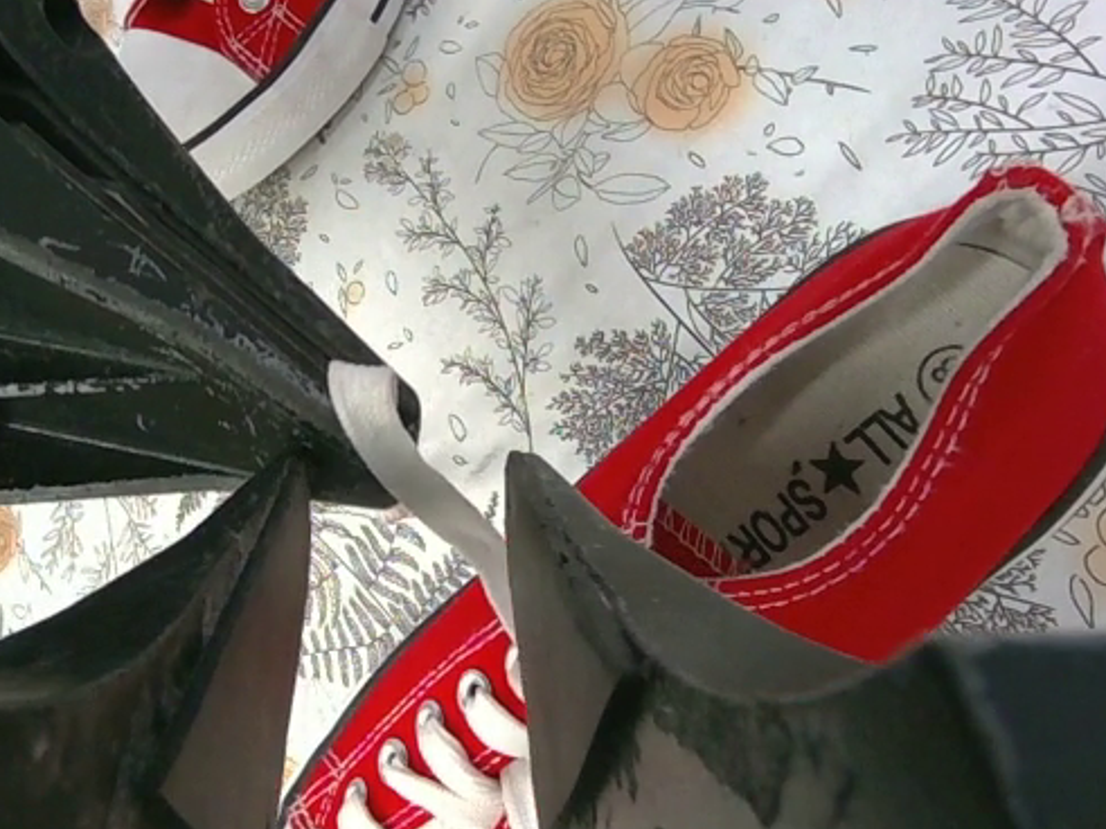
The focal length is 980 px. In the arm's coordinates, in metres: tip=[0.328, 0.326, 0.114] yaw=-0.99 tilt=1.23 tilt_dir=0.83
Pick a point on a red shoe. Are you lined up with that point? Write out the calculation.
Red shoe: pixel (875, 388)
Going straight down, the gripper lands at: (404, 475)
Gap right in the picture: about 0.060 m
Gap up in the picture: about 0.016 m
Picture right, in the arm's axes = (cos(yaw), sin(yaw)) = (cos(-0.99), sin(-0.99)) = (0.549, -0.836)
Picture up, in the arm's axes = (-sin(yaw), cos(yaw)) = (0.836, 0.549)
Move = gap right * picture right + gap up * picture up = 0.060 * (0.549, -0.836) + 0.016 * (0.836, 0.549) = (0.046, -0.041) m
Target = tip + move = (0.328, 0.326) + (0.046, -0.041) = (0.374, 0.285) m
Length of the move = sqrt(0.046^2 + (-0.041)^2) = 0.062 m
Lined up (within 0.02 m)? 0.062 >= 0.02, so no
